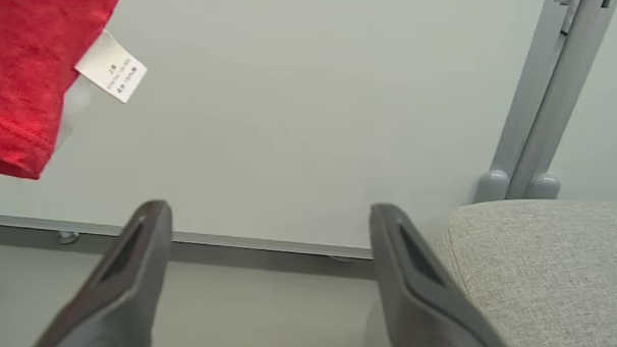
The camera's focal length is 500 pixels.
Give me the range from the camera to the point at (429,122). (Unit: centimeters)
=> 69.7
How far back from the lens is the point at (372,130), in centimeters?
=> 70.1
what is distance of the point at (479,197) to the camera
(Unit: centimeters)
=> 74.6
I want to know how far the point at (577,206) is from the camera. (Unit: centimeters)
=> 45.2
